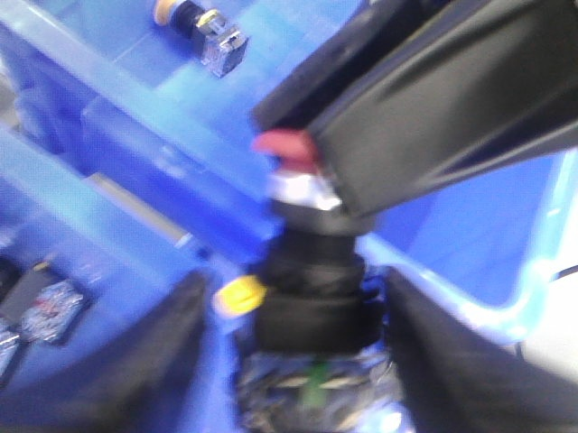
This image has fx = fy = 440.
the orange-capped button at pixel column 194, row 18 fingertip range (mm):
325
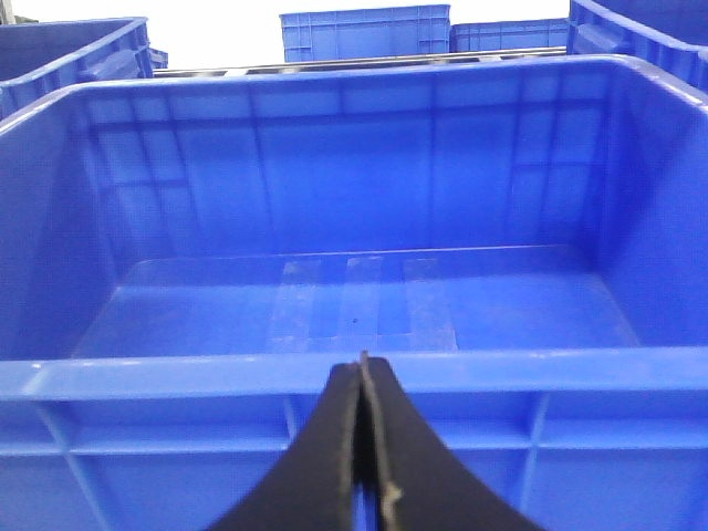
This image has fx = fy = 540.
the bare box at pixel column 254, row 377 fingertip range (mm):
42
